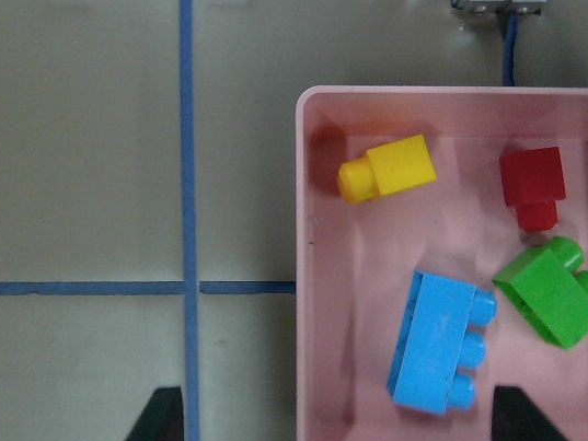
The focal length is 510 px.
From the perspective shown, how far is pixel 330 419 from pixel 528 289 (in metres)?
0.173

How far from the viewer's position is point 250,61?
1.284ft

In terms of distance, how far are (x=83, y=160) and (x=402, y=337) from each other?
27.8 centimetres

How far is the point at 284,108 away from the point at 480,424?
28.3 cm

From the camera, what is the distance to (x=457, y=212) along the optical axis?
0.386 metres

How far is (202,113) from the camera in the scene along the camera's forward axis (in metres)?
0.392

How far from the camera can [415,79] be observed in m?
0.389

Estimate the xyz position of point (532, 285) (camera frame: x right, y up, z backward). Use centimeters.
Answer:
(16.6, -4.5, -35.1)

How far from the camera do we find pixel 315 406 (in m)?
0.387

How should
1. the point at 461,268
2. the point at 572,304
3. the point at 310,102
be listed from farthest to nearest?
1. the point at 461,268
2. the point at 572,304
3. the point at 310,102

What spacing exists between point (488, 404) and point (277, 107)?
0.277 m

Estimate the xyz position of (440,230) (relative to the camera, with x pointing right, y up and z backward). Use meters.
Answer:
(0.112, -0.007, -0.386)

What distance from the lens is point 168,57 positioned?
0.394 m

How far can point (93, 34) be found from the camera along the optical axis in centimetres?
39.5

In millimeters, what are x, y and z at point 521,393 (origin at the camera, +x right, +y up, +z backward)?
(62, -47, -138)

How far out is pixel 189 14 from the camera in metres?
0.393

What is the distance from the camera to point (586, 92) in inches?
11.01

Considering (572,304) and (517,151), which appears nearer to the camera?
(572,304)

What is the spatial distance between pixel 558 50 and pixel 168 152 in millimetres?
312

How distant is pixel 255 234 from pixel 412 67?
17.7 centimetres

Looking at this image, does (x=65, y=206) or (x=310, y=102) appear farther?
(x=65, y=206)

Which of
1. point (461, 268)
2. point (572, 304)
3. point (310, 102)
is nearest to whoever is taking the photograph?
point (310, 102)

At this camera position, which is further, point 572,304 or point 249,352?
point 249,352
